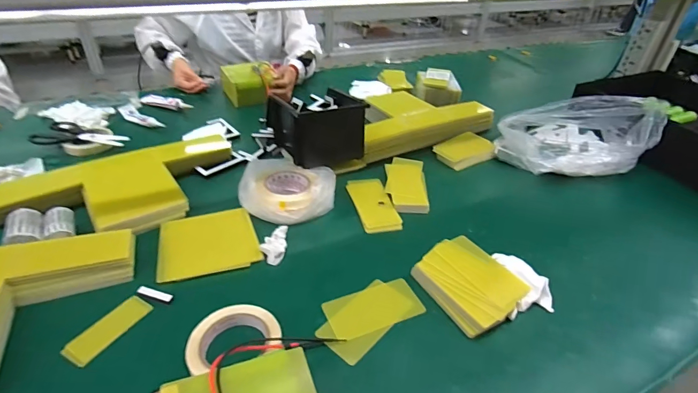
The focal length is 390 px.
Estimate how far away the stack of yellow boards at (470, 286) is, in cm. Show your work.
Edges: (432, 247), (505, 320)
Real size ≈ 15.9 cm
Size in the image = √((505 − 432)² + (320 − 247)²) = 103 px
Depth = focal length × real size ÷ size in the image = 390 × 15.9 ÷ 103 = 60.2 cm
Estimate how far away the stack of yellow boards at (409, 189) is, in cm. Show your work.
Edges: (406, 158), (406, 213)
Real size ≈ 11.4 cm
Size in the image = 213 − 158 = 55 px
Depth = focal length × real size ÷ size in the image = 390 × 11.4 ÷ 55 = 80.8 cm
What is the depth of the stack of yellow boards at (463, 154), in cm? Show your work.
Edges: (439, 161), (491, 141)
Real size ≈ 13.2 cm
Size in the image = √((491 − 439)² + (161 − 141)²) = 56 px
Depth = focal length × real size ÷ size in the image = 390 × 13.2 ÷ 56 = 91.9 cm
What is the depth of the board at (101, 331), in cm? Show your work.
Edges: (69, 360), (142, 299)
Real size ≈ 12.8 cm
Size in the image = √((142 − 69)² + (360 − 299)²) = 95 px
Depth = focal length × real size ÷ size in the image = 390 × 12.8 ÷ 95 = 52.5 cm
